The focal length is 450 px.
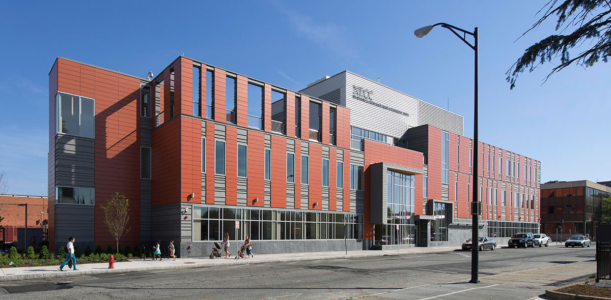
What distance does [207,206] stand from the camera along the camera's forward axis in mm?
29844

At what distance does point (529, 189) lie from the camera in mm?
70625

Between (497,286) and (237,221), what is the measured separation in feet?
61.5

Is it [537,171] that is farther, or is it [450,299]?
[537,171]

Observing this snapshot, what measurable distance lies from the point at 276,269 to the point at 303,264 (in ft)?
13.4

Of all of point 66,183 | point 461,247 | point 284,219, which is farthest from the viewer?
point 461,247

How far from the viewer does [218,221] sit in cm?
3034

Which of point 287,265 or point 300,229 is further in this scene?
point 300,229

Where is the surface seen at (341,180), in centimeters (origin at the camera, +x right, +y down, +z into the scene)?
(323, 274, 3956)

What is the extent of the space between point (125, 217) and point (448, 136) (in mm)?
37876

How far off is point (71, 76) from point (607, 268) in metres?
30.8

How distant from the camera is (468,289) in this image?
13.7 metres

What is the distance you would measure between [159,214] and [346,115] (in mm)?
18617

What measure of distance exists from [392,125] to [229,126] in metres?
25.2

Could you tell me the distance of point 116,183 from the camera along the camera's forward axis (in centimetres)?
3080

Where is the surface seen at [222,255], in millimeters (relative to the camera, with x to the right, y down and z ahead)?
(-5533, 7032, 29781)

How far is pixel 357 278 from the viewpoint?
57.4 feet

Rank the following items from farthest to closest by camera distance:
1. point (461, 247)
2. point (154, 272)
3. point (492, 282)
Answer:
point (461, 247) > point (154, 272) > point (492, 282)

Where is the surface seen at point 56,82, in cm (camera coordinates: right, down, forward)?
(-1626, -441, 2911)

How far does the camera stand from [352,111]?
151 ft

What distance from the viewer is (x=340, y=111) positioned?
40062mm

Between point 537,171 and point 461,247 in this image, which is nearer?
point 461,247

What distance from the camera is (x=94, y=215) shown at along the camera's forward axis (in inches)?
1164
